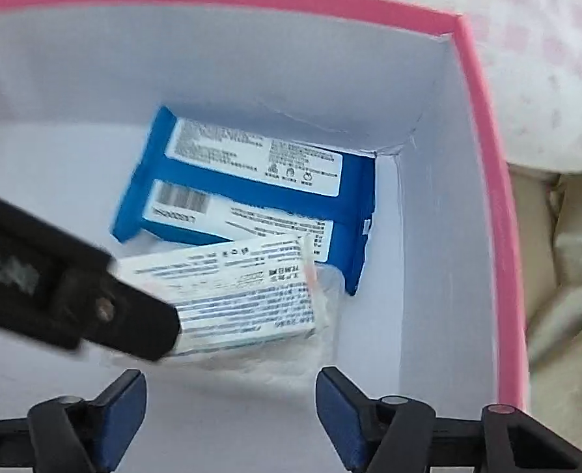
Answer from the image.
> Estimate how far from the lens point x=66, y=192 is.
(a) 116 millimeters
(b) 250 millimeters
(b)
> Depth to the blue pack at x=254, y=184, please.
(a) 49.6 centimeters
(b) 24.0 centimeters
(b)
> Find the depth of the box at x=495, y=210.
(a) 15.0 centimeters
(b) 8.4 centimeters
(a)
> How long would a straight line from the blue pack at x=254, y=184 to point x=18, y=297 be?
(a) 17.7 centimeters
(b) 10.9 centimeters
(a)
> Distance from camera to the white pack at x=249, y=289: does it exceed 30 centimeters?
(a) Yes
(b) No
(b)
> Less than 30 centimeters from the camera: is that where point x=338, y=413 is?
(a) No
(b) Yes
(b)
